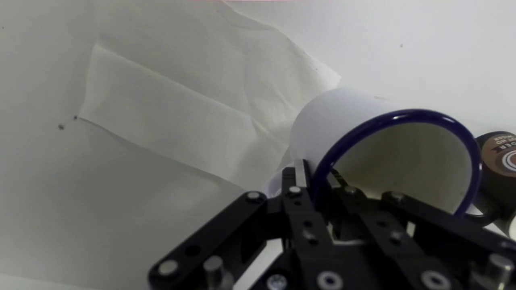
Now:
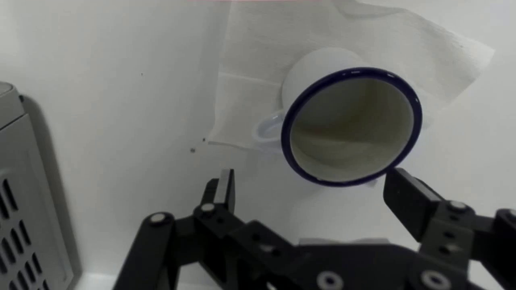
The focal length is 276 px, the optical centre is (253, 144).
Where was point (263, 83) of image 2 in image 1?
[141, 68]
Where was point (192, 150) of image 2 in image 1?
[61, 126]
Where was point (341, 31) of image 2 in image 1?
[218, 34]
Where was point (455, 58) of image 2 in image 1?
[314, 80]
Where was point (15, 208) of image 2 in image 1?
out of view
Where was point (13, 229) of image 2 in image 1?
out of view
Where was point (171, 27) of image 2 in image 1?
out of view
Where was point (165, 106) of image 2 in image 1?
[30, 72]
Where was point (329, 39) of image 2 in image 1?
[207, 39]
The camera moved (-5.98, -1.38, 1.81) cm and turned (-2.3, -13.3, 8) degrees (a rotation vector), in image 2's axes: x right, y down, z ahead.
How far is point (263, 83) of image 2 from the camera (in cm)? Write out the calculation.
In image 1: (141, 68)
Lens distortion: small
With the camera's turn undone = (141, 68) rotated by (2.3, 13.3, -8) degrees = (200, 73)
Disparity in x = 200 - 263 = -63 px
Pixels from centre = 200 - 253 = -53 px
Depth = (focal length * move right - pixels from centre * move ahead) / disparity = (276 * (-5.98) - (-53) * 1.81) / (-63) = (-1650.48 - (-95.93)) / (-63) = -1554.55 / (-63) = 24.7 cm
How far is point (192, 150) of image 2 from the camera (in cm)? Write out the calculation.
In image 1: (61, 126)
Lens distortion: small
With the camera's turn undone = (61, 126) rotated by (2.3, 13.3, -8) degrees = (143, 137)
Disparity in x = 143 - 192 = -49 px
Pixels from centre = 143 - 253 = -110 px
Depth = (focal length * move right - pixels from centre * move ahead) / disparity = (276 * (-5.98) - (-110) * 1.81) / (-49) = (-1650.48 - (-199.1)) / (-49) = -1451.38 / (-49) = 29.6 cm
